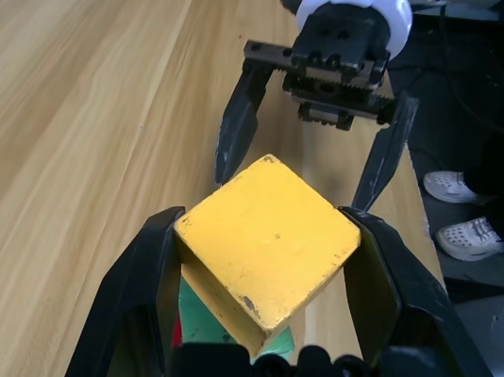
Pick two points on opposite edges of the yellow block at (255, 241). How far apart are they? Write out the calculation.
Actual size ≈ 3.7 cm
Opposite edges: (211, 195), (311, 299)
Apparent size = sqrt((311 - 211)^2 + (299 - 195)^2) = 144 px
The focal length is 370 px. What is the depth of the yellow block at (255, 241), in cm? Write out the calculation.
Distance from the camera = focal length * actual size / apparent size = 370 * 3.7 / 144 = 9.5 cm
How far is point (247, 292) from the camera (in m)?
0.085
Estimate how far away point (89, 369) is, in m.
0.063
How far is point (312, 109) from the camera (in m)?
0.238
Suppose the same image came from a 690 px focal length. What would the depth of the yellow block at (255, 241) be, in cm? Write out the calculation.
Distance from the camera = focal length * actual size / apparent size = 690 * 3.7 / 144 = 17.7 cm
